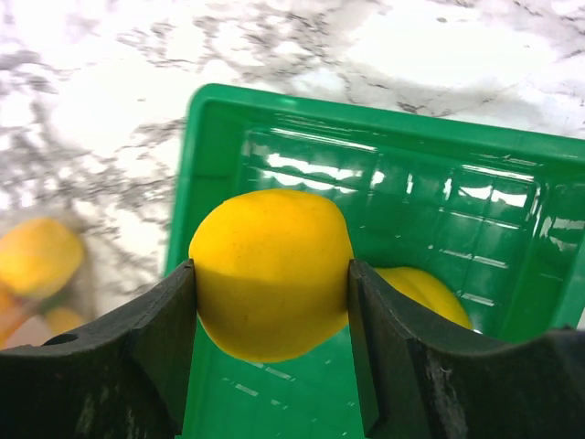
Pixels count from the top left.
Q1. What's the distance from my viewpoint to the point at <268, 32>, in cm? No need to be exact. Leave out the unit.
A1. 28

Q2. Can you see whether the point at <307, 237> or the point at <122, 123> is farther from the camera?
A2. point at <122, 123>

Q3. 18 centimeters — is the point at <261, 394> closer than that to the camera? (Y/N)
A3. N

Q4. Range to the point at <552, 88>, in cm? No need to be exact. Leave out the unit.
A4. 22

